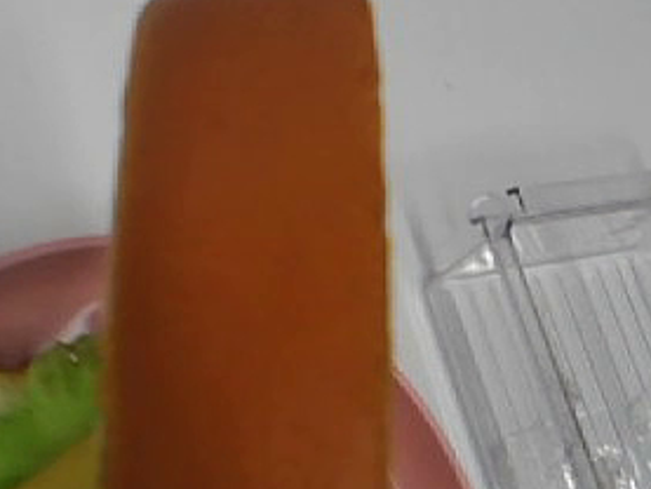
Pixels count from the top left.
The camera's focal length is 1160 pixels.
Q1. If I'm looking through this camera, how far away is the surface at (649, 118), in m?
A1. Looks like 0.534 metres.

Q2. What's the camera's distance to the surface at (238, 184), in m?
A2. Approximately 0.081 metres.

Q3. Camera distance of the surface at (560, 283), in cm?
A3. 46.1 centimetres, roughly.

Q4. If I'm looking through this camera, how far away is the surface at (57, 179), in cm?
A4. The camera is 35.8 centimetres from the surface at (57, 179).

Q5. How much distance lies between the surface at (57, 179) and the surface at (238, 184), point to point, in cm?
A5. ~28.9 centimetres

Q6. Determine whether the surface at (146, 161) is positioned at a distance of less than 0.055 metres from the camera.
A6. nope

